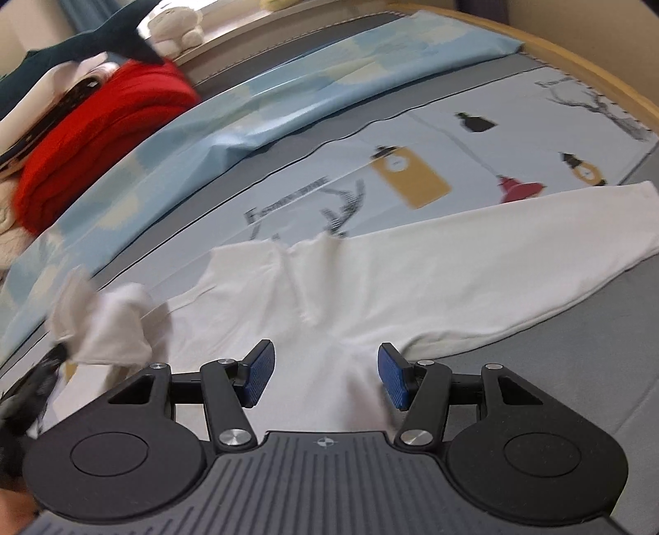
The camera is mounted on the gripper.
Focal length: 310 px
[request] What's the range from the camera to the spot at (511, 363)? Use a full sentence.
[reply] The estimated depth of the spot at (511, 363) from the camera is 22.7 cm.
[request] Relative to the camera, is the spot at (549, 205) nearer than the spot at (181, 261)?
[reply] yes
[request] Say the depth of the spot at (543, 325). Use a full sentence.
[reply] In this image, the depth of the spot at (543, 325) is roughly 23.3 cm.
